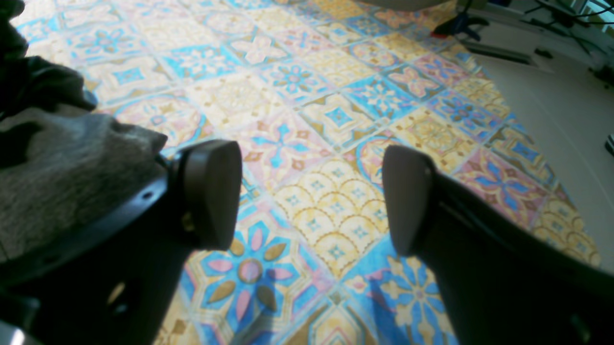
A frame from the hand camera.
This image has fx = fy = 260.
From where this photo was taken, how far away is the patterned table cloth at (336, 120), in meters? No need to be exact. 0.31m.
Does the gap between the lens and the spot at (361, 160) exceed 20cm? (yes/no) Yes.
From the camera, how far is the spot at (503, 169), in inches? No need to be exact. 12in.
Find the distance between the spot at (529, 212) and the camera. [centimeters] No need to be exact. 27cm.
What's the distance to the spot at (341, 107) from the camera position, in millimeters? 328mm.
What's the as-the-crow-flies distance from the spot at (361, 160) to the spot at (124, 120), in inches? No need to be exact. 9in.
